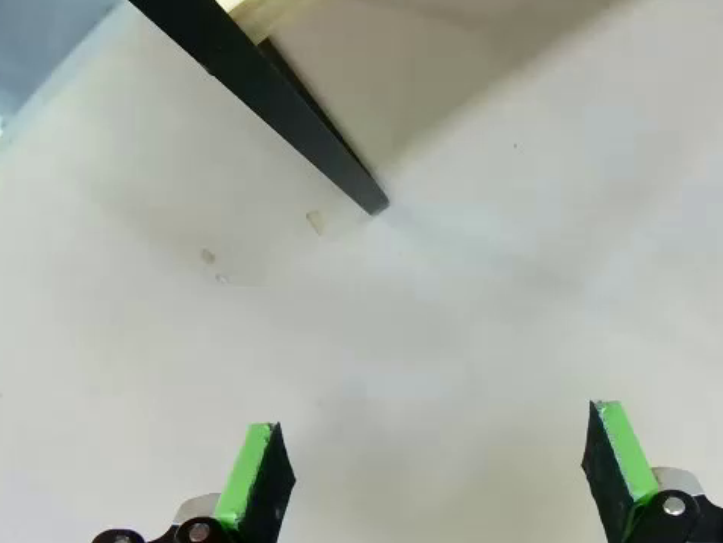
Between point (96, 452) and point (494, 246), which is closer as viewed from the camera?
point (494, 246)

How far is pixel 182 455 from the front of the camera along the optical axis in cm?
26.4

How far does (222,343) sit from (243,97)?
0.547 ft

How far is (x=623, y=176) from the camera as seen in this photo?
0.23m

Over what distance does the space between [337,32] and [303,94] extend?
3.9cm

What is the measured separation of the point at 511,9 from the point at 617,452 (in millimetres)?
223

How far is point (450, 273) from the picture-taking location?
0.24 meters

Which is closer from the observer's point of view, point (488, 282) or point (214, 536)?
point (214, 536)

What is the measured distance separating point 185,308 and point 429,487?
0.15 meters

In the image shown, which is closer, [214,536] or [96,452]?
[214,536]

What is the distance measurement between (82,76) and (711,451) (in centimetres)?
41.3

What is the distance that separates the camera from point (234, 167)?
0.27m

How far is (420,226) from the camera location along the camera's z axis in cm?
24.6

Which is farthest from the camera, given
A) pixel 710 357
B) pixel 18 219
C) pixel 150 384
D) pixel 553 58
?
pixel 18 219

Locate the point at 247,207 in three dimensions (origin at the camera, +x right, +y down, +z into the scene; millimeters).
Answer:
(-57, -32, 269)

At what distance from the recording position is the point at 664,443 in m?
0.21

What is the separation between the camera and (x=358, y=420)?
24.4 centimetres

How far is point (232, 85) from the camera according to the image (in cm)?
11.5

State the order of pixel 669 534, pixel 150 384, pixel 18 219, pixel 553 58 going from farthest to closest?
pixel 18 219 > pixel 150 384 > pixel 553 58 > pixel 669 534

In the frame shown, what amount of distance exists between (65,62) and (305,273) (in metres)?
1.71

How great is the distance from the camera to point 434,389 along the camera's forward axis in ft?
0.78

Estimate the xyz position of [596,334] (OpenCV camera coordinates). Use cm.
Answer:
(10.1, 2.8, 22.2)

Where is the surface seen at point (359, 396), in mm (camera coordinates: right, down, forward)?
(-1, 56, 245)
